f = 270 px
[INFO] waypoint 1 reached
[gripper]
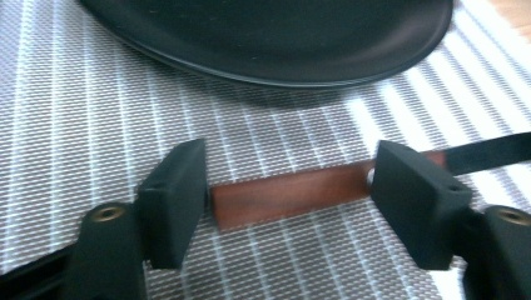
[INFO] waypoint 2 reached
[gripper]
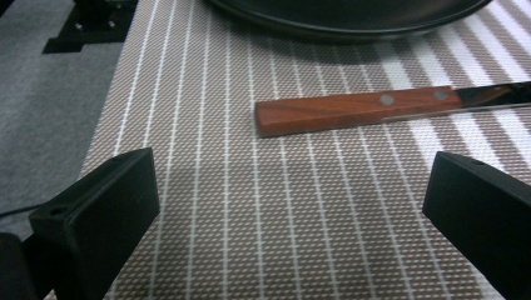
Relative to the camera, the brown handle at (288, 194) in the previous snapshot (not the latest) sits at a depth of 10.0cm.
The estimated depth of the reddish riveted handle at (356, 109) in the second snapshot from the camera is 12.5cm.
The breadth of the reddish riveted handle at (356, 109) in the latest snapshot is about 1.4cm.
